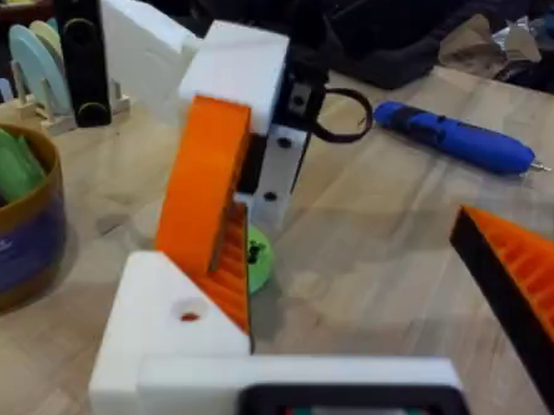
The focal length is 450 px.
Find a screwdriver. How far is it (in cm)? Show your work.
Pixel: (470, 143)
Edge pixels: (455, 156), (468, 124)
Span in pixels = √((468 - 455)² + (156 - 124)²) = 35 px
Real span ≈ 4.3 cm
Distance from the camera = focal length × real span / span in pixels = 450 × 4.3 / 35 = 55.3 cm
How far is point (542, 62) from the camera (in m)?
1.542
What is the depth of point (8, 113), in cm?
60.0
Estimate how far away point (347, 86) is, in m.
0.778
